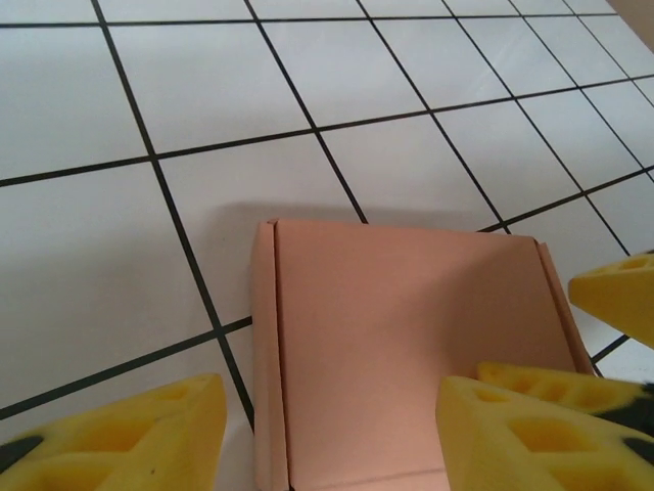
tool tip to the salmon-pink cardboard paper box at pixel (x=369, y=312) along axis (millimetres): 67
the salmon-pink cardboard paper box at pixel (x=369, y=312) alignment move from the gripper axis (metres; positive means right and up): 0.016, -0.025
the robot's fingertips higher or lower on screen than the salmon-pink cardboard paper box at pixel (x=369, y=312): lower
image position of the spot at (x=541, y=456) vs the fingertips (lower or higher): lower
